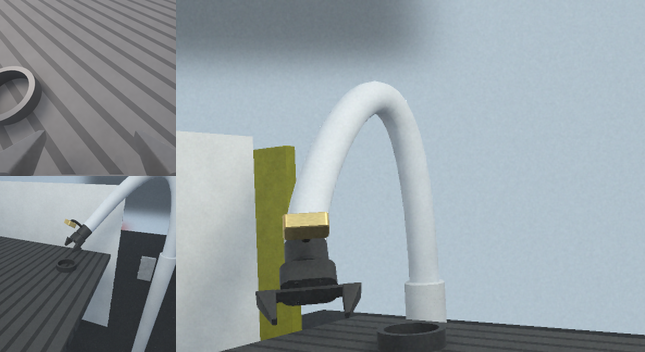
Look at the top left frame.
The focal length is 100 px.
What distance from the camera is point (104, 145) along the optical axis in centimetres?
13.3

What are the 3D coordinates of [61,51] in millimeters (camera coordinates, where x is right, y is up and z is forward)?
(-58, 81, 224)

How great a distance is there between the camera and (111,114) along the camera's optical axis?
0.153m

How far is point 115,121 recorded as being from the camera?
0.148 m

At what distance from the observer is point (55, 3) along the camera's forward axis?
33.3 centimetres

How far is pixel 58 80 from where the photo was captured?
0.612 ft

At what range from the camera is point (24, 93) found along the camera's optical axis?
0.176 m

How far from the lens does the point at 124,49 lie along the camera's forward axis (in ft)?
0.722

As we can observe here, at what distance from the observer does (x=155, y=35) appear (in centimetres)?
24.1

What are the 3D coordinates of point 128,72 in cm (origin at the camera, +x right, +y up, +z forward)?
(7.9, 2.8, 18.9)

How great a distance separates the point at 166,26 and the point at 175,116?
246mm

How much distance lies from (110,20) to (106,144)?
302 mm

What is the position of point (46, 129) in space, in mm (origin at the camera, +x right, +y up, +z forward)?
(-61, -61, 146)

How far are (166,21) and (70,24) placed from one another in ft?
0.865

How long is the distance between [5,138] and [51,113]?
0.223ft

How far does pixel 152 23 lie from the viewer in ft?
0.869

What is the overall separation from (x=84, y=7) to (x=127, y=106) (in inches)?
13.00
